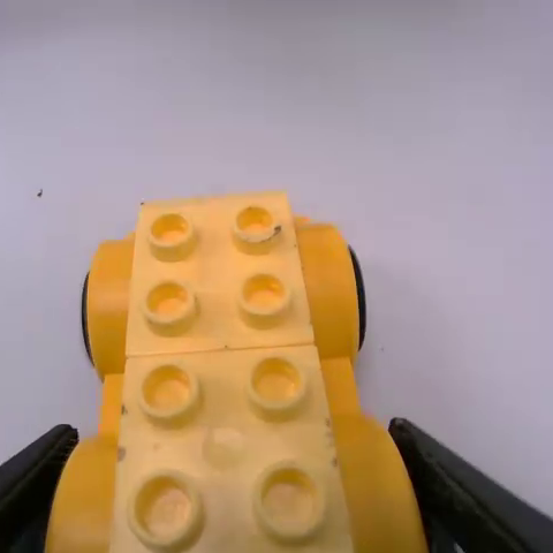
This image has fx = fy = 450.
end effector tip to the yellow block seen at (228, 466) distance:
0.032 m
